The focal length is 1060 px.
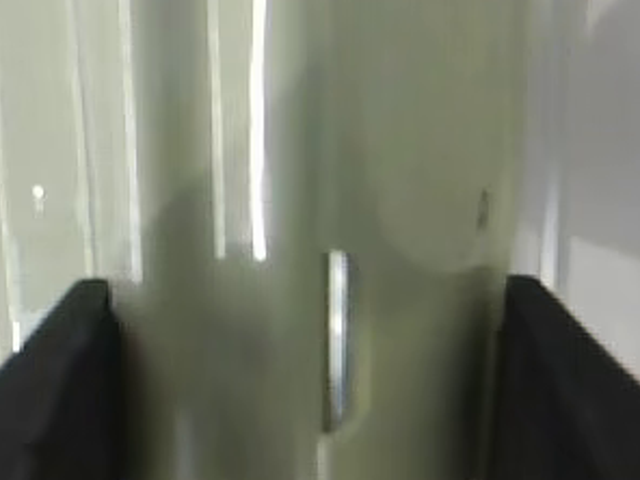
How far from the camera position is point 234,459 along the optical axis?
0.365ft

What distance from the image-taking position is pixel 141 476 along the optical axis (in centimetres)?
11.9

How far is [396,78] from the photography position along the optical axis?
9.4 cm

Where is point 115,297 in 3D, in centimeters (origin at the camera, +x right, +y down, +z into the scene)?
(-2.1, 0.6, 11.3)

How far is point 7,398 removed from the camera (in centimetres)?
9.3

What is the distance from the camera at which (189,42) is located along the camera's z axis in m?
0.098

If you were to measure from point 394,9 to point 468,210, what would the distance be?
0.022 metres

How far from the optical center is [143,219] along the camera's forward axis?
0.345ft

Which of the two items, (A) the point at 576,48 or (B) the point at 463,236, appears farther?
(A) the point at 576,48

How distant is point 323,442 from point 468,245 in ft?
0.078

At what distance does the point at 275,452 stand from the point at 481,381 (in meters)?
0.023

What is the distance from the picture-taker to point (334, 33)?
9.0 centimetres

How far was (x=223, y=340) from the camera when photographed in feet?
0.345

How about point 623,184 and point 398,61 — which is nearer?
point 398,61

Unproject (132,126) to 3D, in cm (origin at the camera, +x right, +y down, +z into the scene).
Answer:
(-1.8, -1.1, 10.3)

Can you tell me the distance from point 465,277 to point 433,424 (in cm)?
1.6

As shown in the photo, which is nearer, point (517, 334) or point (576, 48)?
point (517, 334)

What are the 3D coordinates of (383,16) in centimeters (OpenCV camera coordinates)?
(0.6, -2.0, 9.1)

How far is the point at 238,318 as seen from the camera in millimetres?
103
